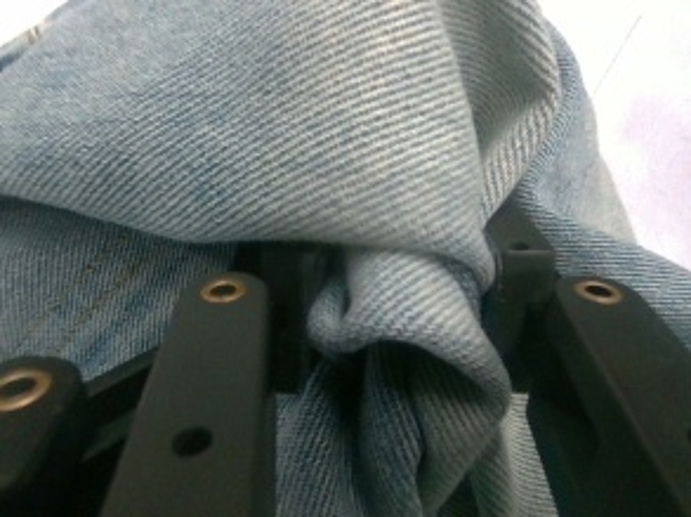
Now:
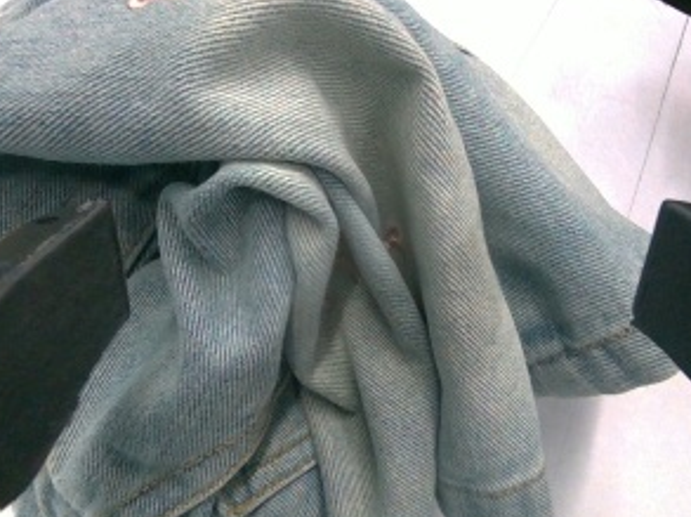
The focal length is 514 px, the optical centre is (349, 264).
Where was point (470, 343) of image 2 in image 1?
hidden
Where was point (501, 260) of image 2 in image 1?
hidden
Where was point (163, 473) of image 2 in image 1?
out of view
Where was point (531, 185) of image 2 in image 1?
[654, 302]
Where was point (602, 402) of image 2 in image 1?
hidden
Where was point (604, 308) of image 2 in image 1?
out of view
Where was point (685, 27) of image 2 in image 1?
out of view
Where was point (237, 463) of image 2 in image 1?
out of view
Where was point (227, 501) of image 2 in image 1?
out of view
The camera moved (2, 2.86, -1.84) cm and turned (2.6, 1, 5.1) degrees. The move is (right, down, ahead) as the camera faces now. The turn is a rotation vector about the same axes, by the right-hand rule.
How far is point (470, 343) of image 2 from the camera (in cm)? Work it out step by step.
Match in image 1: hidden, so can't triangulate
Estimated depth ≈ 11.5 cm
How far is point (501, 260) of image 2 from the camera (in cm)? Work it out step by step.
Match in image 1: hidden, so can't triangulate
Estimated depth ≈ 14.6 cm
